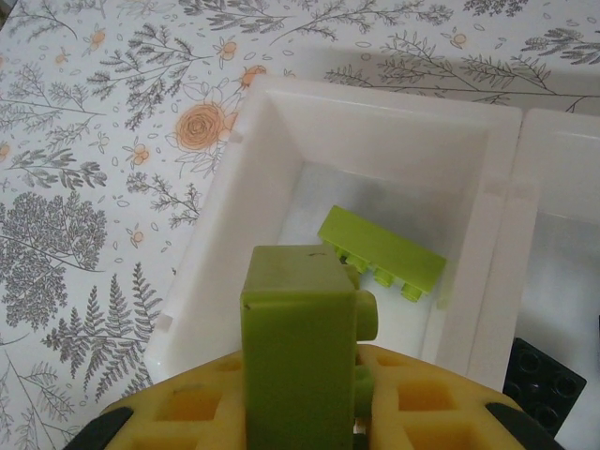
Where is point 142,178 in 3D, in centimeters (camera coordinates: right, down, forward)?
(-12.2, -3.5, 27.8)

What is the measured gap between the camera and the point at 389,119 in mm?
161

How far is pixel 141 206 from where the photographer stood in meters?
0.271

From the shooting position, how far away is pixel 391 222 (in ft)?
0.720

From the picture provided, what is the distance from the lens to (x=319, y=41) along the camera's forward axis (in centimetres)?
27.3

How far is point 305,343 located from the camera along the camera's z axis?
2.53 inches

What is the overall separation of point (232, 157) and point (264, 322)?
0.394ft

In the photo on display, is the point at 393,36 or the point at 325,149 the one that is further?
the point at 393,36

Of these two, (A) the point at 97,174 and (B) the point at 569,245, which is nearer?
(B) the point at 569,245

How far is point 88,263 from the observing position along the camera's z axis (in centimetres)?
26.8

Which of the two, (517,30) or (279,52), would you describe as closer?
(517,30)

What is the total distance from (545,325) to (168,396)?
7.51 inches

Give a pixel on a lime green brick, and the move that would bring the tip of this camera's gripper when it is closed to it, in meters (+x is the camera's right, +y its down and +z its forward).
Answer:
[298, 328], offset (-0.002, -0.017, -0.029)

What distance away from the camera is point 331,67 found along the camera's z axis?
264mm

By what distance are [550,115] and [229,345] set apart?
0.186 m

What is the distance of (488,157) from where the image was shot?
0.141 meters

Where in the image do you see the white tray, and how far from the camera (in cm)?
(375, 116), 16.3 cm

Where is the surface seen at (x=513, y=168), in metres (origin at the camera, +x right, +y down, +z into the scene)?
(0.079, -0.021, 0.137)

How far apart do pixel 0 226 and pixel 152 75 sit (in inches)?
6.98
